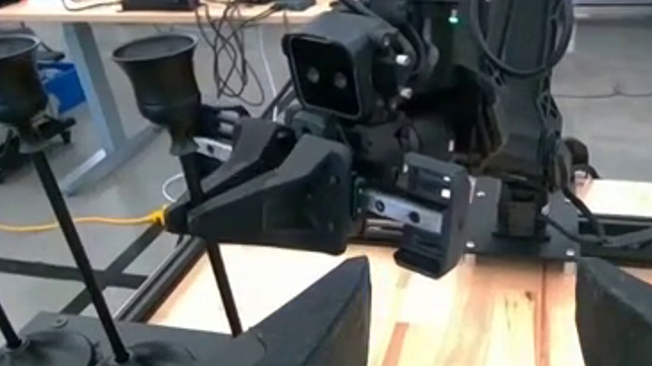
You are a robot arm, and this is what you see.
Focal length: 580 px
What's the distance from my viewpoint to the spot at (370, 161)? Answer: 0.293 m
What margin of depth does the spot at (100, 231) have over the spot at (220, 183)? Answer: 2.239 m
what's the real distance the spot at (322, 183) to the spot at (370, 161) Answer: 0.028 m
